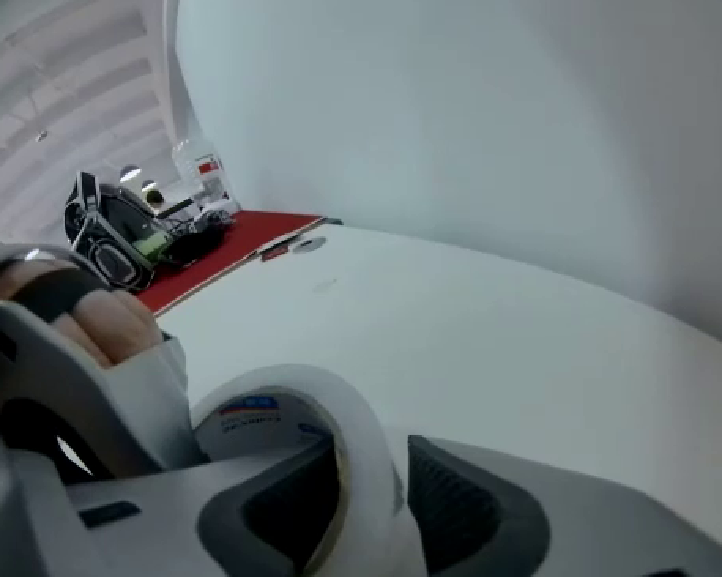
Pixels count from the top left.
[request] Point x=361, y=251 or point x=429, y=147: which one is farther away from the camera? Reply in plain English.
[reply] Point x=361, y=251 is deeper.
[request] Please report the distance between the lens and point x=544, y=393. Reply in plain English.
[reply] The camera is 0.125 m from point x=544, y=393.
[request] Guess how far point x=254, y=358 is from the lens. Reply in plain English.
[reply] Point x=254, y=358 sits about 0.231 m away.
